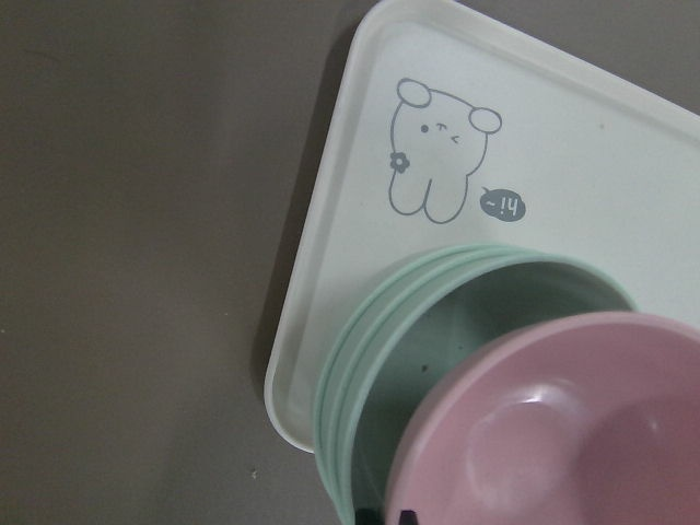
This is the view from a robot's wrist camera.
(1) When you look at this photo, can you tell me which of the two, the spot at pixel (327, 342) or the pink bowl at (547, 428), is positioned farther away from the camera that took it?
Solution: spot at pixel (327, 342)
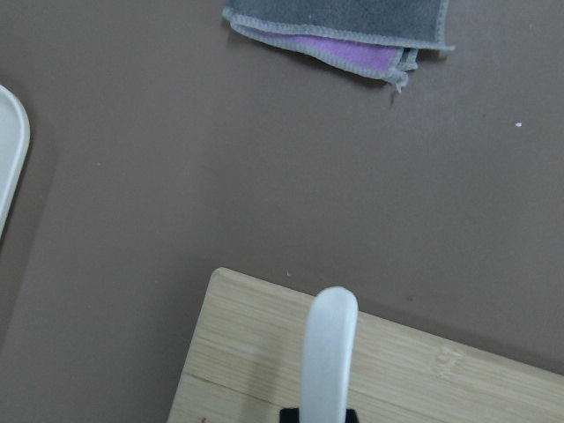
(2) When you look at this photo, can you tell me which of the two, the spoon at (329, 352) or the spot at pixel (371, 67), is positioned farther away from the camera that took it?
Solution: spot at pixel (371, 67)
